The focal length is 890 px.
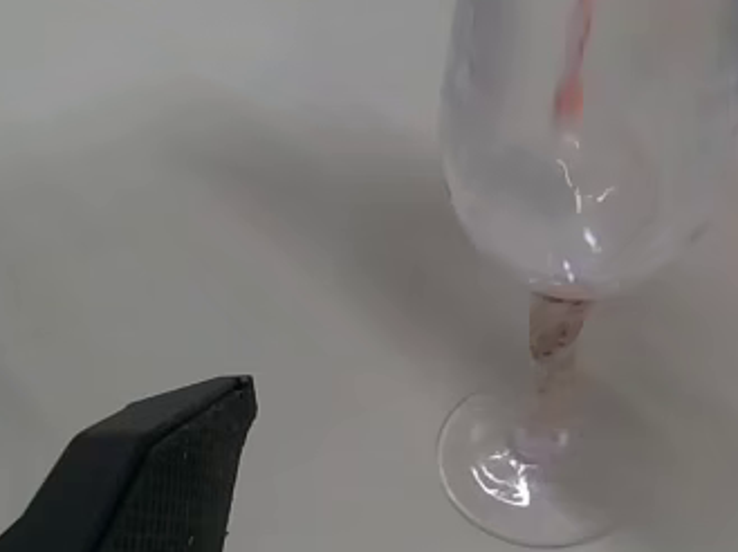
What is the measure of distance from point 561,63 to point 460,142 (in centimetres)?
3.5

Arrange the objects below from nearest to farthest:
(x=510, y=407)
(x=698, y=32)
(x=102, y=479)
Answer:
(x=102, y=479), (x=698, y=32), (x=510, y=407)

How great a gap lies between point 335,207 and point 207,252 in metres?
0.058

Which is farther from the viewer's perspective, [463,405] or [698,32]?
[463,405]

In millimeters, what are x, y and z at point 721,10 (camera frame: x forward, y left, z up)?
(168, -69, 52)

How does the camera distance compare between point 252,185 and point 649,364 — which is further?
point 252,185

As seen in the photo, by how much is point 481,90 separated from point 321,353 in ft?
0.491

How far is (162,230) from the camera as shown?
37.5 centimetres

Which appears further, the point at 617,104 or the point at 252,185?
the point at 252,185

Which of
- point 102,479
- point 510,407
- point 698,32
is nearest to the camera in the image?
point 102,479

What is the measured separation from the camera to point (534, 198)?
0.641 feet

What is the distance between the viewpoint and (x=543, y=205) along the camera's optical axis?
19.5cm

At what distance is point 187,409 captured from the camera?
87 millimetres

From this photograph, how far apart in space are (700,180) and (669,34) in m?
0.040

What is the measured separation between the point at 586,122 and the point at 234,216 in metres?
0.224

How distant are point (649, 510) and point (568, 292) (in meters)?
0.092

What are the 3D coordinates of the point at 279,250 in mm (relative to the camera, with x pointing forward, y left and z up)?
(364, 36, 10)

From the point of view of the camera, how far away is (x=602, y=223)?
19.5 centimetres

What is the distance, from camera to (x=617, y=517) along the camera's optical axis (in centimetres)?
26.1

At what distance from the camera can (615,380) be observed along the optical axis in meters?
0.304

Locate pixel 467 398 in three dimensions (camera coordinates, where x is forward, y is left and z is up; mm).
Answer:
(300, -34, -42)

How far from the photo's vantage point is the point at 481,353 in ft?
1.035

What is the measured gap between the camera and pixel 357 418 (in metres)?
0.295
